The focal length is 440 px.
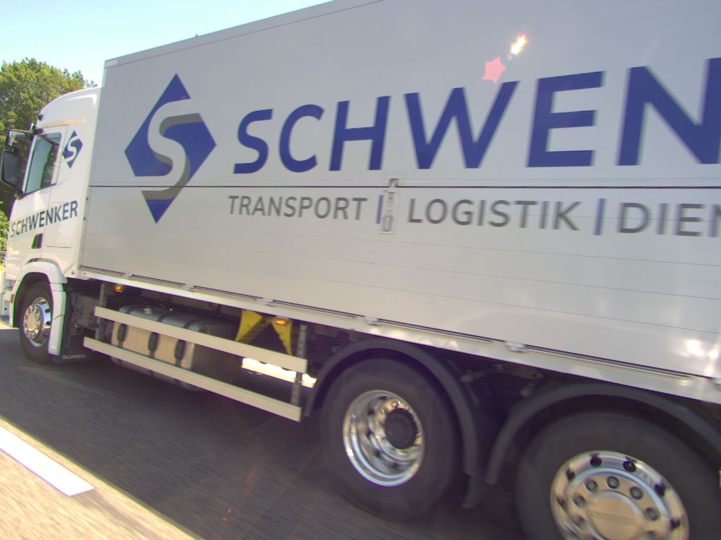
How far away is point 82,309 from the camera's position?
16.2 feet

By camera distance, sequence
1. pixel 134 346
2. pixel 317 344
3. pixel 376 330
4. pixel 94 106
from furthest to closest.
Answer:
pixel 94 106 > pixel 134 346 > pixel 317 344 > pixel 376 330

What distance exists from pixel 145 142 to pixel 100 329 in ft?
6.26

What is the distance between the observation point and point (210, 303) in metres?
3.83

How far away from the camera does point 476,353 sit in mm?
2583

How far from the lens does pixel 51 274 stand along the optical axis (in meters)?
5.38

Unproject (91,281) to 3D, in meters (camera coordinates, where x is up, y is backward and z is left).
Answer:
(-0.13, -4.82, 2.91)

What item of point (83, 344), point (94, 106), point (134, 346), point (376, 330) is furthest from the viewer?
point (94, 106)

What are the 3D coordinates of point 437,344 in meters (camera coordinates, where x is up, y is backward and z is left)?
(-0.44, -2.71, -0.47)

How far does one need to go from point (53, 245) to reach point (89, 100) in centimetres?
177

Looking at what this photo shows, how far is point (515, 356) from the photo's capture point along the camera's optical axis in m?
2.57

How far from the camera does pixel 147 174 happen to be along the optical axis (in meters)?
4.43

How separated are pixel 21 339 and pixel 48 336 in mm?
2381

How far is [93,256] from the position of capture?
16.0 ft

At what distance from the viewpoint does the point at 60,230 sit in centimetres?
540

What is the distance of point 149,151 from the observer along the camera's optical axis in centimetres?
445

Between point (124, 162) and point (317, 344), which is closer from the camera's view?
point (317, 344)

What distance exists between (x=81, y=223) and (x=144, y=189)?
1268mm

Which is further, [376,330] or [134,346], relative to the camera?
[134,346]

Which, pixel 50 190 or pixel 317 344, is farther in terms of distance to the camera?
pixel 50 190

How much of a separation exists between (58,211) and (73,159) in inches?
25.1

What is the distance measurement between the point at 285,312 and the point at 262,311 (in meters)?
0.23

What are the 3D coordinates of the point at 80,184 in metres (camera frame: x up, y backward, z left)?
(0.97, -5.29, 3.29)
